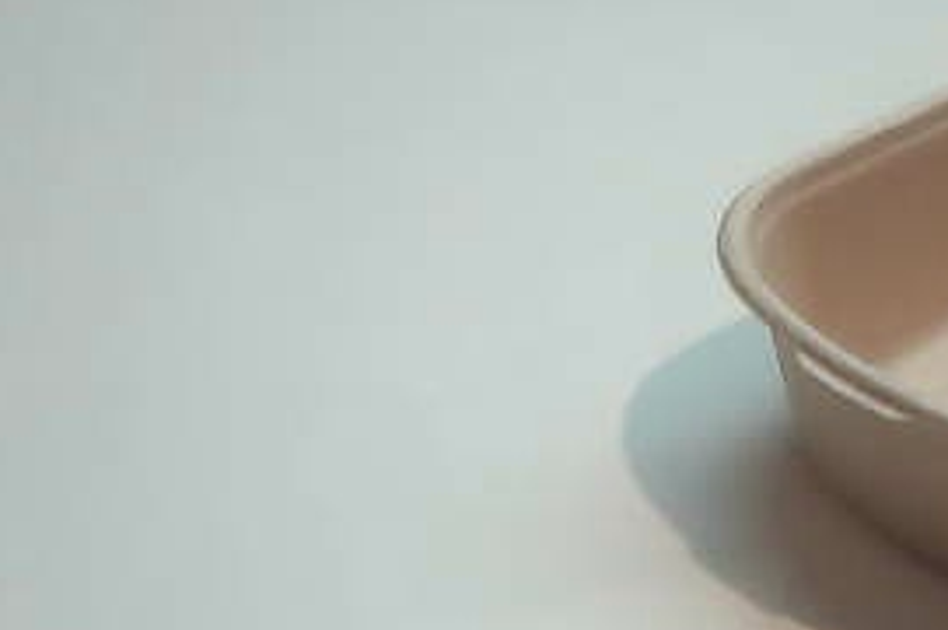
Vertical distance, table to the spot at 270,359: 0.0 cm.
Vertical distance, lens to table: 20.6 cm.
